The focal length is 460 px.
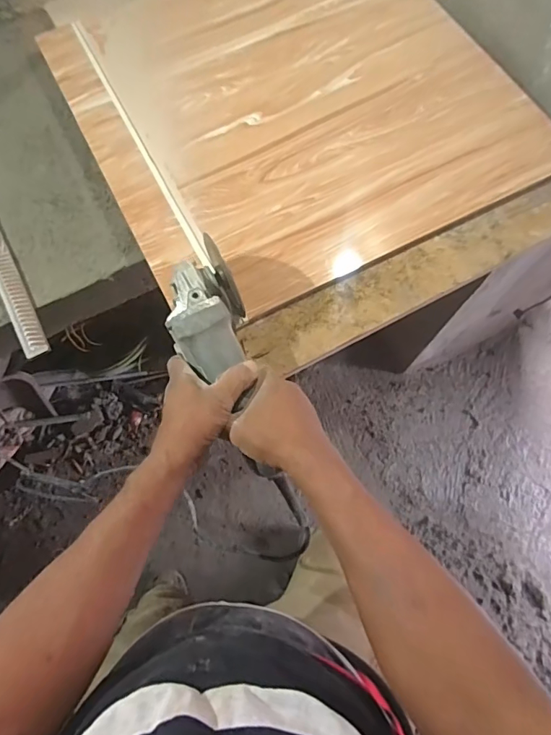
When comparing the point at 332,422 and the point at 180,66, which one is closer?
the point at 180,66

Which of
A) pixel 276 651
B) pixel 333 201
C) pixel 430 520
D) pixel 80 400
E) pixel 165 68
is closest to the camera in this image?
pixel 276 651

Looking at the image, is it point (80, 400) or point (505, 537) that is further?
point (80, 400)

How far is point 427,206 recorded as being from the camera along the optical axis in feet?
2.01

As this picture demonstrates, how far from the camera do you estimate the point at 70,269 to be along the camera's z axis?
60.9cm

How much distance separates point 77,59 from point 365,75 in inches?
17.74

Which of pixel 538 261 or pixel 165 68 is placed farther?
pixel 538 261

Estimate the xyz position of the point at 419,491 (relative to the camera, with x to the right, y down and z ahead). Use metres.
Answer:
(0.434, 0.377, 1.412)

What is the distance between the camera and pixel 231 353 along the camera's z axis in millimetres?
482

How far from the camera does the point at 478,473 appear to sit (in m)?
1.45

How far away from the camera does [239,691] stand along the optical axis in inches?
12.01

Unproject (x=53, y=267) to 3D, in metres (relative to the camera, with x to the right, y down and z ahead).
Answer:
(-0.306, -0.137, 0.610)

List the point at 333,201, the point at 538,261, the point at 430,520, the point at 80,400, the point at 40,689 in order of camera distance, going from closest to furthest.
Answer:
the point at 40,689 → the point at 333,201 → the point at 538,261 → the point at 430,520 → the point at 80,400

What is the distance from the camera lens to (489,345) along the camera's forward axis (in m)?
1.59

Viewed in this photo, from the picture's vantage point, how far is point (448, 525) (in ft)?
4.47

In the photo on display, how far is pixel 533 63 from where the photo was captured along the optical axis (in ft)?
2.21

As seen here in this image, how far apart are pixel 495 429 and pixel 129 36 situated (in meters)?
1.42

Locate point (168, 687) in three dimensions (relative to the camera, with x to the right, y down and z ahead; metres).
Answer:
(-0.072, 0.214, 0.303)

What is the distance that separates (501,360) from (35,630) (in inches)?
62.56

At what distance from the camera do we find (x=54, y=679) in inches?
12.29

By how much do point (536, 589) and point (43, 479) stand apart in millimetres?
1482

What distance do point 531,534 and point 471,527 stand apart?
0.19 metres

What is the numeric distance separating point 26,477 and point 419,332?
1.25m
